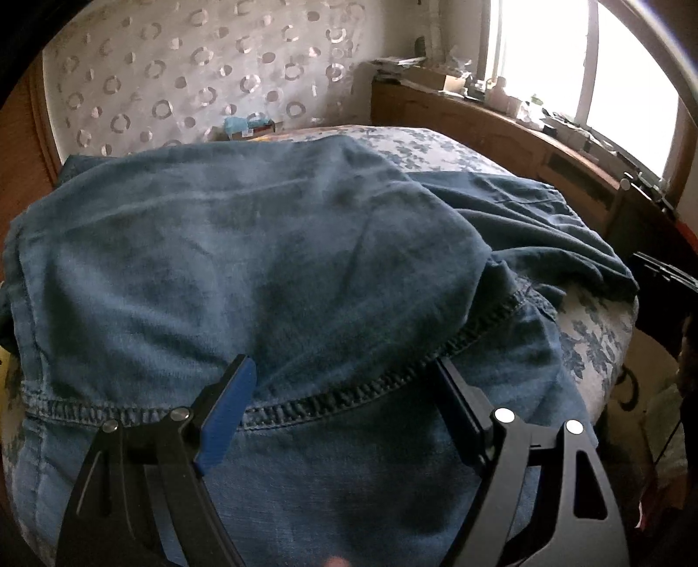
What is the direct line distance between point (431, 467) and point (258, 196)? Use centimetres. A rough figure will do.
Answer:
Somewhere around 17 centimetres.
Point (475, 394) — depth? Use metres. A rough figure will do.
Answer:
Roughly 0.08 metres from the viewpoint.
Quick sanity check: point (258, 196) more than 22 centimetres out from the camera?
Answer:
no
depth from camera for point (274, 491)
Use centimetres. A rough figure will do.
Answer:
About 8 centimetres.
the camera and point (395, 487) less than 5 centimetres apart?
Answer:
no
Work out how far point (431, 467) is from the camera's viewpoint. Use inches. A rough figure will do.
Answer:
3 inches from the camera.
